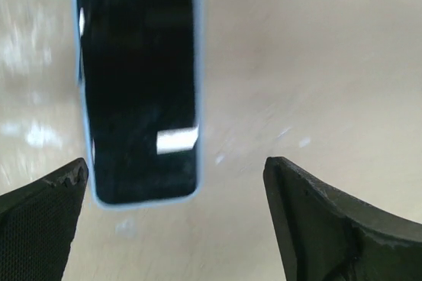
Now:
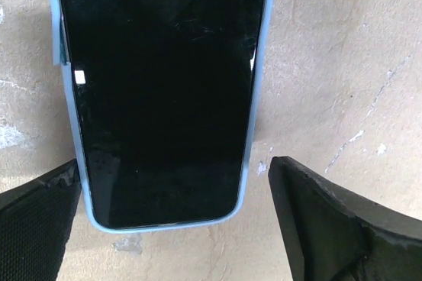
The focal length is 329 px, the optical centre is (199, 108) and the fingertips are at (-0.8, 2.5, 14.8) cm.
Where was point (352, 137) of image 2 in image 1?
[281, 132]
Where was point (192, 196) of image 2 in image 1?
[170, 175]
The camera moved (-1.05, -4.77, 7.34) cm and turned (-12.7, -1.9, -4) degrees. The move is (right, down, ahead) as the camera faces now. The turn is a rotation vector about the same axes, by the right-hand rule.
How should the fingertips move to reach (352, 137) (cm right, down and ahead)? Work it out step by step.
Match in image 1: (281, 132)
Lens distortion: small
Corrected for the turn = (281, 132) rotated by (12.7, 1.9, 4) degrees = (294, 65)
Shift in y = 65 - 137 = -72 px
Pixels from centre = 65 - 108 = -43 px
Depth = (focal length * move down - pixels from centre * move ahead) / shift = (329 * (-4.77) - (-43) * 7.34) / (-72) = (-1569.33 - (-315.62)) / (-72) = -1253.71 / (-72) = 17.4 cm
Right of the camera = (x - centre x) * depth / focal length = (352 - 199) * 17.4 / 329 = 8.1 cm
Down from the camera = (y - centre y) * depth / focal length = (137 - 108) * 17.4 / 329 = 1.5 cm
From the fingertips = (right, down, depth) - fingertips = (8.1, 1.5, 17.4) - (-0.8, 2.5, 14.8) = (8.9, -1.0, 2.6) cm
If I closed now, would that point be between the fingertips? no
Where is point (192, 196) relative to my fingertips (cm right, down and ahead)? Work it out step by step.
Match in image 1: (170, 175)
Lens distortion: small
Corrected for the turn = (170, 175) rotated by (12.7, 1.9, 4) degrees = (179, 99)
Shift in y = 99 - 196 = -97 px
Pixels from centre = 99 - 108 = -9 px
Depth = (focal length * move down - pixels from centre * move ahead) / shift = (329 * (-4.77) - (-9) * 7.34) / (-97) = (-1569.33 - (-66.06)) / (-97) = -1503.27 / (-97) = 15.5 cm
Right of the camera = (x - centre x) * depth / focal length = (192 - 199) * 15.5 / 329 = -0.3 cm
Down from the camera = (y - centre y) * depth / focal length = (196 - 108) * 15.5 / 329 = 4.1 cm
From the fingertips = (right, down, depth) - fingertips = (-0.3, 4.1, 15.5) - (-0.8, 2.5, 14.8) = (0.5, 1.6, 0.7) cm
If I closed now, would that point be between the fingertips? maybe
